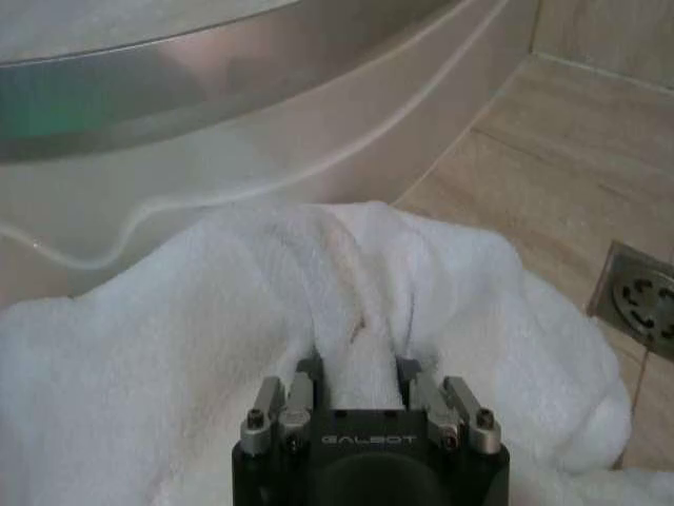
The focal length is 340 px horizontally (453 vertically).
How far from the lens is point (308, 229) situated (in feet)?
0.817

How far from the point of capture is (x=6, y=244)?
24.1 centimetres

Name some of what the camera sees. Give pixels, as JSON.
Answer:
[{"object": "towel", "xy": [212, 316]}]

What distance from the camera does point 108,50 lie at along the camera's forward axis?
0.259 m
